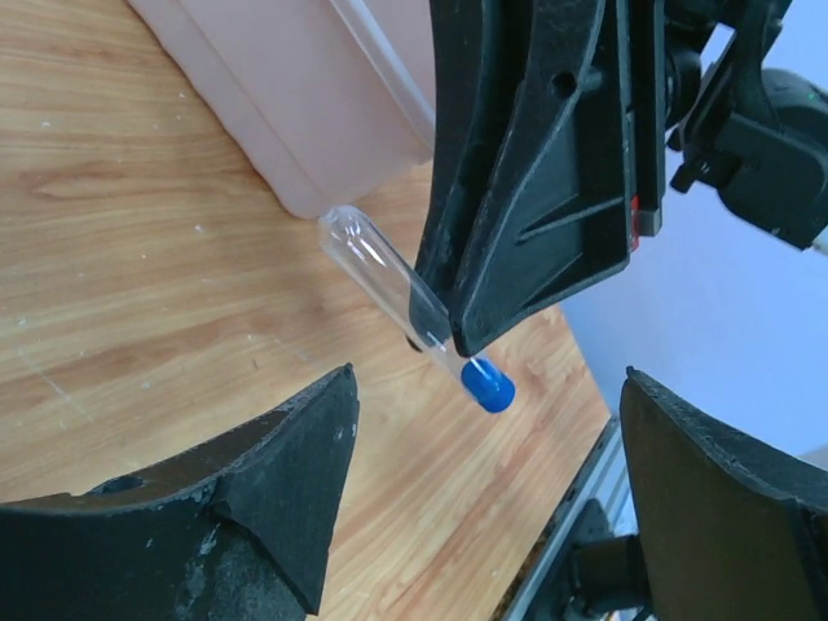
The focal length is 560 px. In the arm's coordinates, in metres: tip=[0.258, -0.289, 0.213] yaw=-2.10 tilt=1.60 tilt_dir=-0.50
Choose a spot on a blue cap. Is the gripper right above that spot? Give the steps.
Blue cap: at (487, 382)
Spot straight below the gripper: (122, 540)
Error right in the image ~ 0.010 m
Error up in the image ~ 0.008 m
Image right, in the arm's axes = (cos(yaw), sin(yaw)) = (cos(-2.10), sin(-2.10)) = (-0.505, -0.863)
Image up, in the arm's axes = (-sin(yaw), cos(yaw)) = (0.863, -0.505)
Move = error right * image right + error up * image up = 0.010 * (-0.505, -0.863) + 0.008 * (0.863, -0.505) = (0.002, -0.013) m
New position = tip + move = (0.258, -0.289) + (0.002, -0.013) = (0.260, -0.302) m
Length of the move = sqrt(0.002**2 + (-0.013)**2) = 0.013 m
Lined up (within 0.02 m)? 0.013 < 0.02, so yes
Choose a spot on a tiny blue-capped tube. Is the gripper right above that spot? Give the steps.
Tiny blue-capped tube: at (357, 246)
Spot straight below the gripper: (122, 540)
Error right in the image ~ -0.051 m, after correcting for the viewing angle (in raw pixels, the point is right of the landing spot)
Error up in the image ~ 0.007 m
Image right, in the arm's axes = (cos(yaw), sin(yaw)) = (cos(-2.10), sin(-2.10)) = (-0.505, -0.863)
Image up, in the arm's axes = (-sin(yaw), cos(yaw)) = (0.863, -0.505)
Move = error right * image right + error up * image up = -0.051 * (-0.505, -0.863) + 0.007 * (0.863, -0.505) = (0.032, 0.040) m
New position = tip + move = (0.258, -0.289) + (0.032, 0.040) = (0.290, -0.249) m
Length of the move = sqrt(0.032**2 + 0.040**2) = 0.051 m
Lined up (within 0.02 m)? 0.051 >= 0.02, so no
